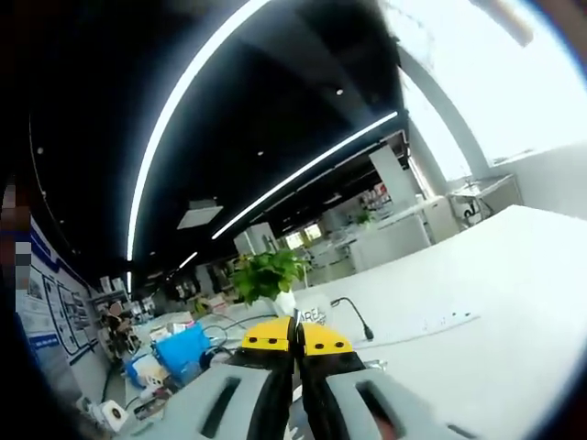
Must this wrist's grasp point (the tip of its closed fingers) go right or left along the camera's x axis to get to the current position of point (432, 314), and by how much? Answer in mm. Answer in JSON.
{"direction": "right", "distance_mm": 276}

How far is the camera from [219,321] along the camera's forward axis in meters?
1.16

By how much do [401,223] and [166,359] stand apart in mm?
1234

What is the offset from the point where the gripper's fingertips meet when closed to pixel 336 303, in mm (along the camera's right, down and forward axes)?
(108, 246, 578)

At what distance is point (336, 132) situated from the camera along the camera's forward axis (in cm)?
330.0

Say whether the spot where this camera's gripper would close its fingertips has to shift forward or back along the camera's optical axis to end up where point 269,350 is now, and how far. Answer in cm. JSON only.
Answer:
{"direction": "back", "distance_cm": 5.7}

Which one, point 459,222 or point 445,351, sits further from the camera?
point 459,222

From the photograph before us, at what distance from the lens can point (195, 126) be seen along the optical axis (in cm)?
189.4

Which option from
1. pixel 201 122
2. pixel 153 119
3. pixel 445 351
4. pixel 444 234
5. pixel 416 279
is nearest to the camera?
pixel 445 351

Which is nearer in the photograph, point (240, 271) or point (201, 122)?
point (240, 271)

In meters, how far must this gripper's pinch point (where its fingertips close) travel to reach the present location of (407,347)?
0.30

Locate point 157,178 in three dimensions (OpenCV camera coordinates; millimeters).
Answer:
(-2295, -744, 2311)

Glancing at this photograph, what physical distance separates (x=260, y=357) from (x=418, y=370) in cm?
31.1

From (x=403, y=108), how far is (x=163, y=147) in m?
4.25

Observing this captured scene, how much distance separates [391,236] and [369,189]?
4598mm

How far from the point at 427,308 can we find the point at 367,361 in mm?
198

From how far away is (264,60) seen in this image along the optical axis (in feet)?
4.75

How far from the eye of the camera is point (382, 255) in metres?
0.99

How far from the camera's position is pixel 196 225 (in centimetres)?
428.1

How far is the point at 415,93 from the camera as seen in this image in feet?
6.92

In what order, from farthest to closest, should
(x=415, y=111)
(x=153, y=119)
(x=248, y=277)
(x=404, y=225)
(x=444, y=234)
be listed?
(x=415, y=111) > (x=444, y=234) > (x=153, y=119) > (x=404, y=225) > (x=248, y=277)

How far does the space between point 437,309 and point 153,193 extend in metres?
3.74

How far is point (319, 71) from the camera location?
5.972 feet

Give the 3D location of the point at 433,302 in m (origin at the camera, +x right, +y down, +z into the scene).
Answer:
(0.315, 0.189, 0.376)

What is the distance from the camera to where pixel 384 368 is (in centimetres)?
25.8

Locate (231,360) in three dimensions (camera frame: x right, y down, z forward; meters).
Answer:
(-0.030, 0.054, 0.060)

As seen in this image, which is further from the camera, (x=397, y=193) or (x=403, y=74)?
(x=397, y=193)
